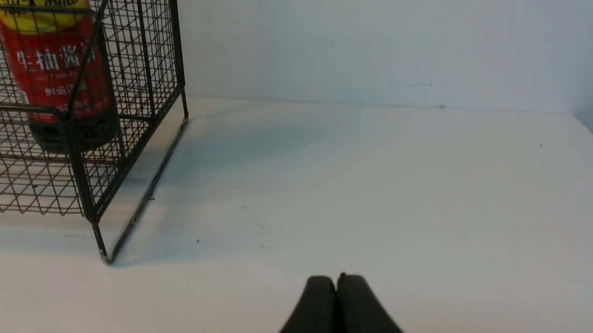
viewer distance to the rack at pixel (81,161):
31.2cm
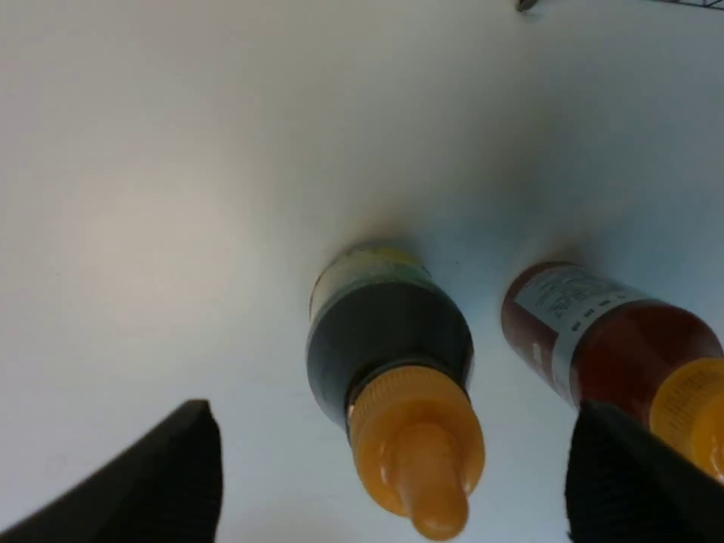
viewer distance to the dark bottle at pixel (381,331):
19.6cm
